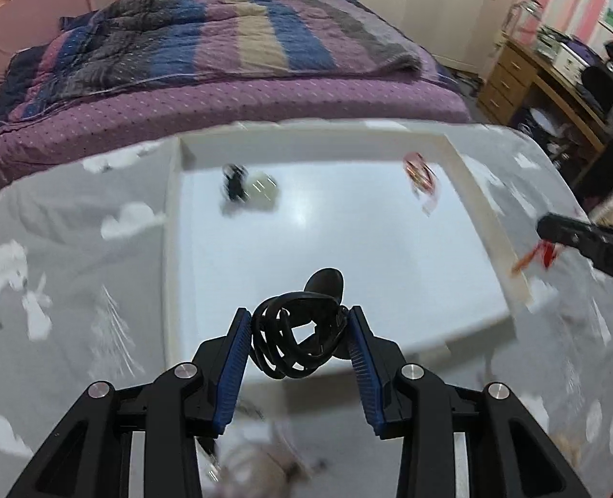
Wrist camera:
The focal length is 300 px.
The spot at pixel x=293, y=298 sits 11.6 cm from the camera.
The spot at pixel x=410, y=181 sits 32.9 cm from the camera.
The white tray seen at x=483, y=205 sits 29.9 cm from the camera.
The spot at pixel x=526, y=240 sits 31.8 cm from the camera.
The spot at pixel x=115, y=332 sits 20.1 cm from the camera.
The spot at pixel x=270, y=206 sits 28.2 cm from the camera.
